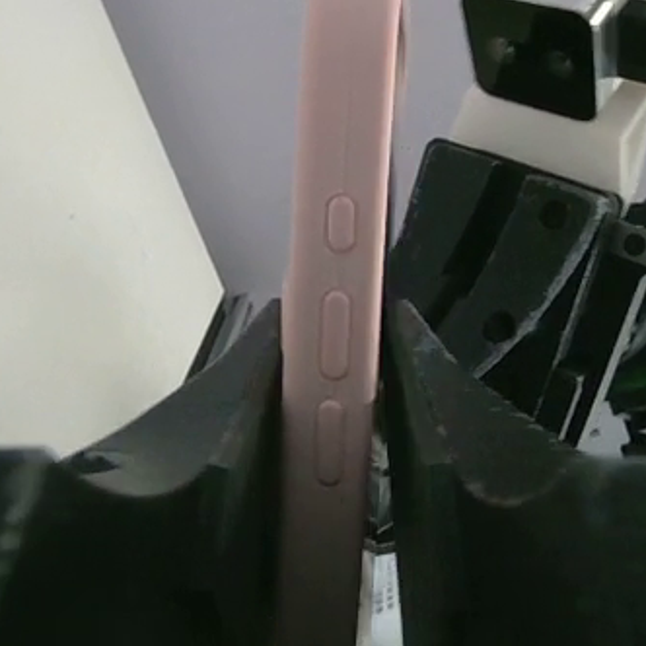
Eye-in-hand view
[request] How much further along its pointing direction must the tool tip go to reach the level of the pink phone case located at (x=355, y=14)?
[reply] 0.7 centimetres
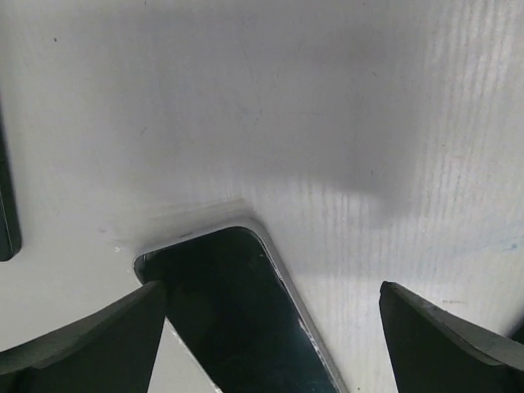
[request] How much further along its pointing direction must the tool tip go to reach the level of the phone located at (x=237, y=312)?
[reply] 2.3 centimetres
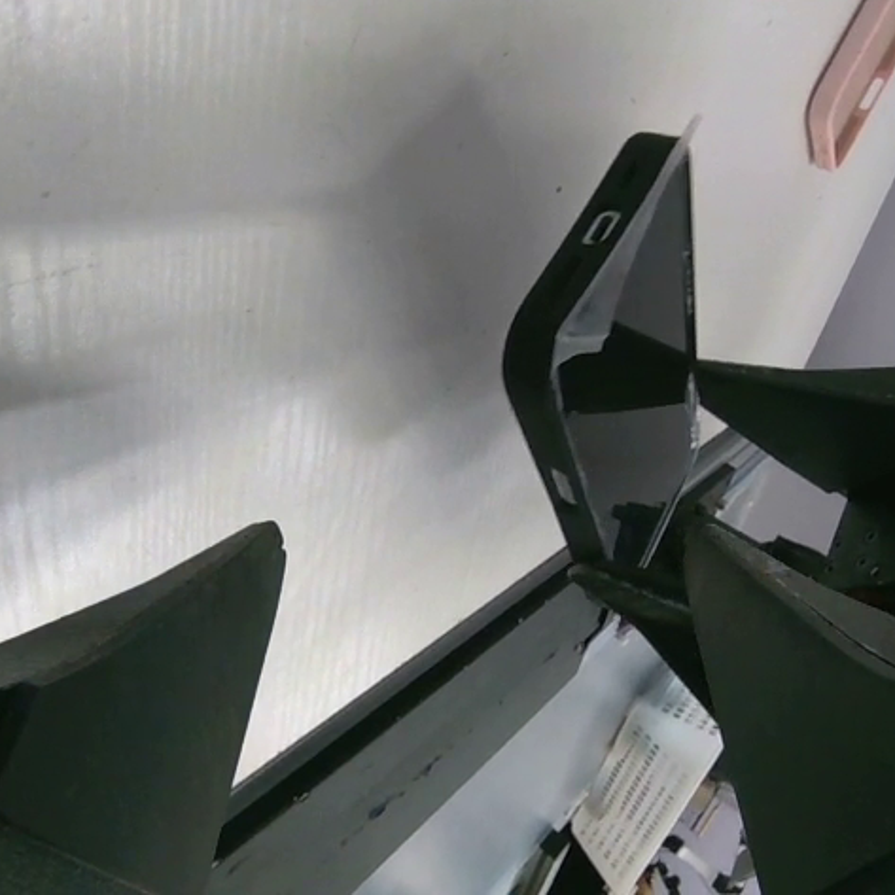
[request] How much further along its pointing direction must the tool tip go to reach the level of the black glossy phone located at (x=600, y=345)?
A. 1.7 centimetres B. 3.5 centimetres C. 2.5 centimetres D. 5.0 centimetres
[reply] B.
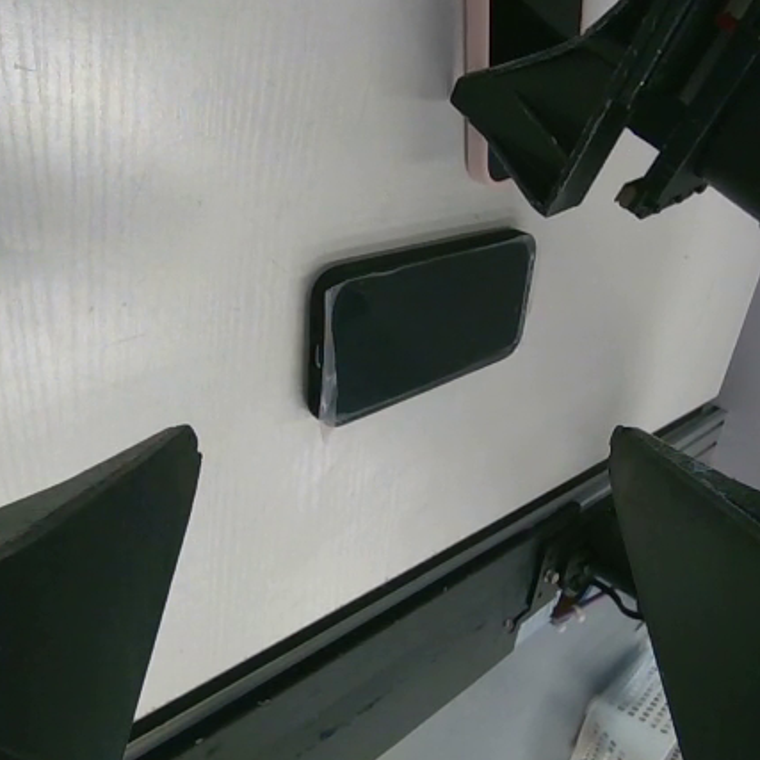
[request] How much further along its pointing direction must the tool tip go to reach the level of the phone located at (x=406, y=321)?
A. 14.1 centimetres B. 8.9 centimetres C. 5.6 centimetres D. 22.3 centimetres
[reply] A.
